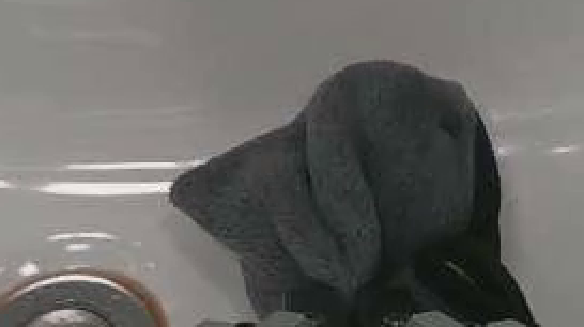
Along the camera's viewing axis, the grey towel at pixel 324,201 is 21 centimetres out.
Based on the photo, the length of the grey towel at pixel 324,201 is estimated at 8 centimetres.
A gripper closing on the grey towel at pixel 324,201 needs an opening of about 5 centimetres.
